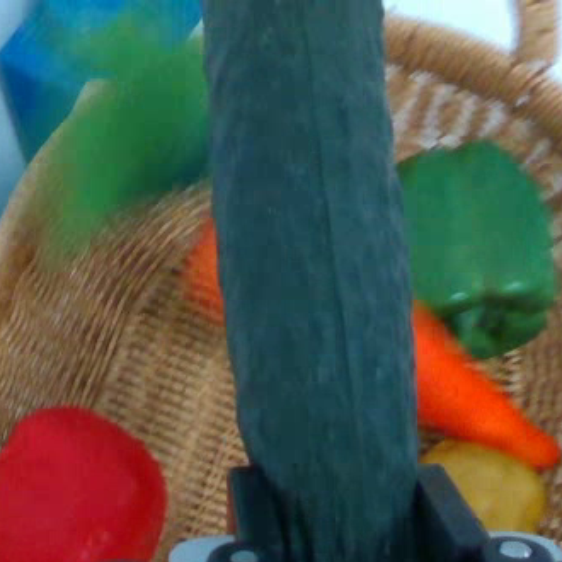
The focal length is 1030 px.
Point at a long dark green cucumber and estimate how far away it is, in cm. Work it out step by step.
Location: (309, 290)
Opposite edges: (228, 348), (411, 331)
Size in the image = √((411 − 228)² + (348 − 331)²) = 184 px
Actual size ≈ 3.0 cm
Depth = focal length × actual size / size in the image = 1030 × 3.0 / 184 = 16.8 cm
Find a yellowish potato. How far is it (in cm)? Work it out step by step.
Location: (491, 484)
Opposite edges: (454, 439), (537, 527)
Size in the image = √((537 − 454)² + (527 − 439)²) = 121 px
Actual size ≈ 4.6 cm
Depth = focal length × actual size / size in the image = 1030 × 4.6 / 121 = 39.2 cm
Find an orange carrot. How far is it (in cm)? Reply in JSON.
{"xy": [472, 401], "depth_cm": 39.6}
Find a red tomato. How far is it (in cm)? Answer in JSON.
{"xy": [63, 504], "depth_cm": 36.3}
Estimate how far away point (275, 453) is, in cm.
16.4
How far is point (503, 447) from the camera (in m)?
0.397
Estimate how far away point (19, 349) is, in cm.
42.8
